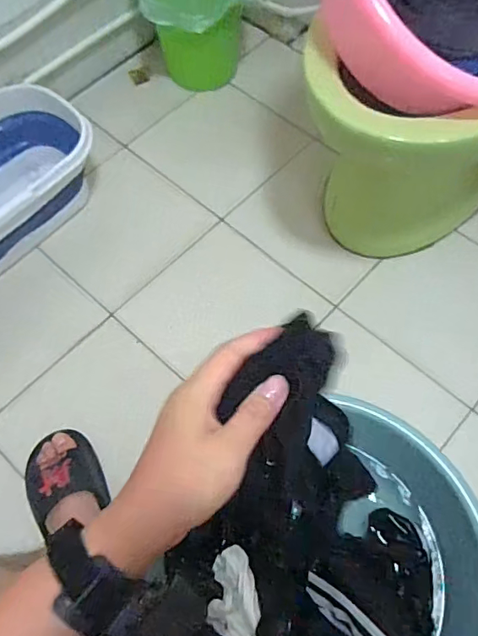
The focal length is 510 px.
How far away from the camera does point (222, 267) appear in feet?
3.260

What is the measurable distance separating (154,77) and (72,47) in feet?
0.628

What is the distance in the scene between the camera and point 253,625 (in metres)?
0.606

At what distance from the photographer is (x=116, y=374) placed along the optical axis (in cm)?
92.2

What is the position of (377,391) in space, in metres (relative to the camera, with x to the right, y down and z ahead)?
(0.252, 0.136, 0.919)

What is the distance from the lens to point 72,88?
1.156 meters

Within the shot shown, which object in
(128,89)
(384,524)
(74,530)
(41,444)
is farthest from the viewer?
(128,89)

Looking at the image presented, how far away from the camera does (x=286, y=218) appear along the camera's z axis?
106.0cm

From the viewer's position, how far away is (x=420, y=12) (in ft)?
2.376

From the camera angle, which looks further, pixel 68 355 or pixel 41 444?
pixel 68 355

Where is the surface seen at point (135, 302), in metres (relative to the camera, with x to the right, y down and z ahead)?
(-0.198, -0.027, 0.981)

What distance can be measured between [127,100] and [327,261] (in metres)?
0.590

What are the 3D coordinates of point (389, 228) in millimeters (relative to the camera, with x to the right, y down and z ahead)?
(284, -167, 970)

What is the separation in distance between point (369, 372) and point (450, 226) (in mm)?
346

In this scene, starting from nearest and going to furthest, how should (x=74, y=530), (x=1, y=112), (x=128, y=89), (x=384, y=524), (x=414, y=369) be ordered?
(x=74, y=530), (x=384, y=524), (x=414, y=369), (x=1, y=112), (x=128, y=89)

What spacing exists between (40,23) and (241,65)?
0.459 meters

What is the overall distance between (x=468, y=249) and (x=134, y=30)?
964 millimetres

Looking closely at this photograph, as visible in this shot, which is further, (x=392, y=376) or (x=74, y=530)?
(x=392, y=376)

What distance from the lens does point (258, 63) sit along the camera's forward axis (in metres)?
1.278

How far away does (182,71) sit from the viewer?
3.995ft

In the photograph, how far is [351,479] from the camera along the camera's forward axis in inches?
30.06

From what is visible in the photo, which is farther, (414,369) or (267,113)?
(267,113)

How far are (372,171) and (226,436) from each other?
725mm
